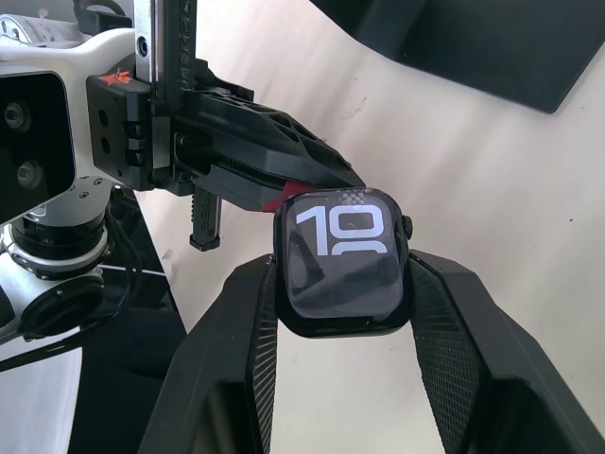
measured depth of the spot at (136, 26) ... 11.6 cm
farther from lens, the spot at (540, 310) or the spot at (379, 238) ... the spot at (540, 310)
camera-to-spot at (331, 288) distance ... 8.8 cm
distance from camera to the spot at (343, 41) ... 23.6 cm
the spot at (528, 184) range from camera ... 13.4 cm
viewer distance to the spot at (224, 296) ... 7.7 cm
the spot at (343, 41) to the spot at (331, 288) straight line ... 19.8 cm
